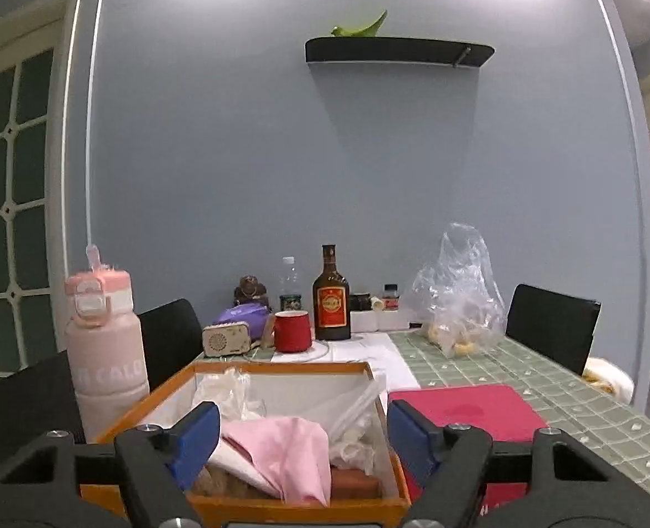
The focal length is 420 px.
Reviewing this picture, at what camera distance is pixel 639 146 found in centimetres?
126.1

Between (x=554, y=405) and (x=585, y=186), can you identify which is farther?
(x=585, y=186)

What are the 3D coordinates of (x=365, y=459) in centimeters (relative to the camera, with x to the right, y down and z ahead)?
(3.2, 14.5, 28.4)

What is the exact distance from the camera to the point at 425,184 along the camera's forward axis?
49.14 inches

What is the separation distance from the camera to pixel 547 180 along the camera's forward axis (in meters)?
1.260

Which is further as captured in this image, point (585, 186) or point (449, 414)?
point (585, 186)

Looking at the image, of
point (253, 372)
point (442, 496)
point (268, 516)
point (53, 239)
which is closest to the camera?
point (442, 496)

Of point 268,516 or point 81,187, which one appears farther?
point 81,187

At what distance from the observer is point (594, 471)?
69 millimetres

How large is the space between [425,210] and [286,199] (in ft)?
1.392

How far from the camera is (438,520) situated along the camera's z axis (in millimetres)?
59

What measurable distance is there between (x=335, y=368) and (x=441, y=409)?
7.19 inches

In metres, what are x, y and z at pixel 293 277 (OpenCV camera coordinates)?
(-0.088, 0.038, 1.160)

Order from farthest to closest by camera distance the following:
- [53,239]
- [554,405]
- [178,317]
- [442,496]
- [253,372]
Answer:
[53,239]
[178,317]
[554,405]
[253,372]
[442,496]

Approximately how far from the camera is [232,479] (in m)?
0.237

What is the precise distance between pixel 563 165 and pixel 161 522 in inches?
60.52

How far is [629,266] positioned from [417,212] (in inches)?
35.71

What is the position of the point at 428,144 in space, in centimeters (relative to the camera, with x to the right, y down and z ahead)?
(32.6, -38.2, 124.4)

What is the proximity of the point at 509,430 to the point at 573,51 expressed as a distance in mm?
1606

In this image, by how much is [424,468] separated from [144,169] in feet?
4.358

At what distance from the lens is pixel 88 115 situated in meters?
1.207

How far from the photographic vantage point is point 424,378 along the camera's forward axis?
73.3cm

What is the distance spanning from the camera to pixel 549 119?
1251mm
